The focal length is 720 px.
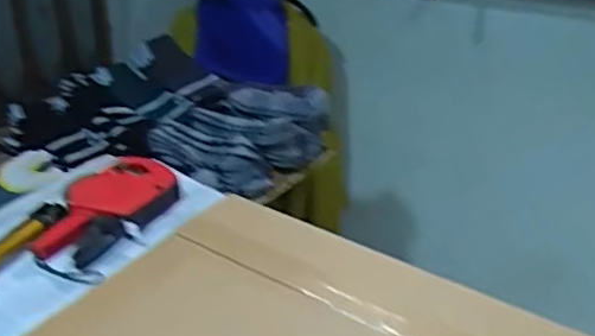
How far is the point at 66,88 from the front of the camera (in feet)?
5.203

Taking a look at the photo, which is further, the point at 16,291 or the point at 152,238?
the point at 152,238

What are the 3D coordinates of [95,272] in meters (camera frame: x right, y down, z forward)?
(-0.265, 0.137, 0.942)

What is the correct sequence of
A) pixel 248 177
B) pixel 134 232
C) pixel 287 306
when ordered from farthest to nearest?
pixel 248 177 > pixel 134 232 > pixel 287 306

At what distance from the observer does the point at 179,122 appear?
54.80 inches

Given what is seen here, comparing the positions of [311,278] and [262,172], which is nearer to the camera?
[311,278]

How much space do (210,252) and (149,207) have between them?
12.3cm

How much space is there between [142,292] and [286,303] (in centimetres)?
20.3

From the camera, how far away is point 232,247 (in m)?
0.969

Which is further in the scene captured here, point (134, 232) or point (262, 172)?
point (262, 172)

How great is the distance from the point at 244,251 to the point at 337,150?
0.504 metres

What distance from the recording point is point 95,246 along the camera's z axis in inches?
39.06

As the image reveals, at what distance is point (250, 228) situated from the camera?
982 millimetres

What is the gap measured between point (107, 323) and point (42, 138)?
2.013 feet

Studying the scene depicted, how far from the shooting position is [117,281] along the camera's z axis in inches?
38.16

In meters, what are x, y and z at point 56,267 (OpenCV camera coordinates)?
(-0.320, 0.132, 0.954)

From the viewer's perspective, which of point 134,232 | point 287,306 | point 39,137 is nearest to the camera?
point 287,306

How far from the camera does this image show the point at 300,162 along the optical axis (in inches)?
54.06

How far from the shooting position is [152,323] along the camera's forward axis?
923 millimetres

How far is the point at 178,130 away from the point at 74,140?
200mm

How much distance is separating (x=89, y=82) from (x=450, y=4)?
0.937 m

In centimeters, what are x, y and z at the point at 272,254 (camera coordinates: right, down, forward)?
(-3.4, 11.6, 96.0)

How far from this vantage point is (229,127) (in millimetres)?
1345
